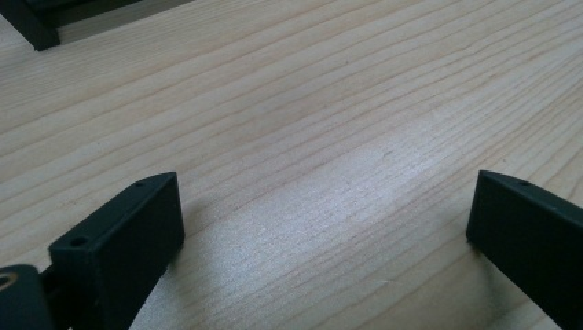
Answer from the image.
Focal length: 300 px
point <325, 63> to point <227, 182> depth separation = 0.9 inches
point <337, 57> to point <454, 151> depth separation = 0.8 inches
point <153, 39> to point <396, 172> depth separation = 1.2 inches
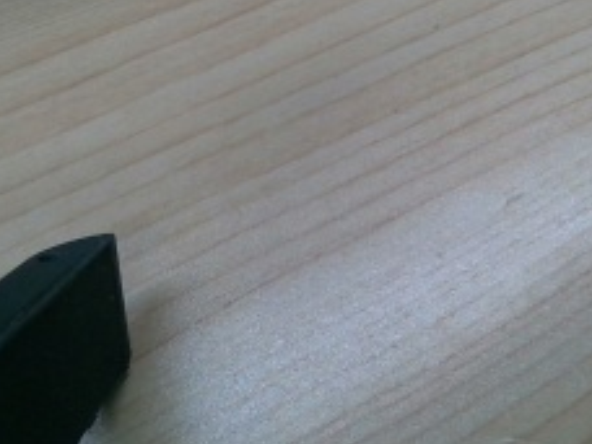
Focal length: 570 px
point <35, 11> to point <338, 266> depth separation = 1.3 inches
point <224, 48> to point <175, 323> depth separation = 1.1 inches
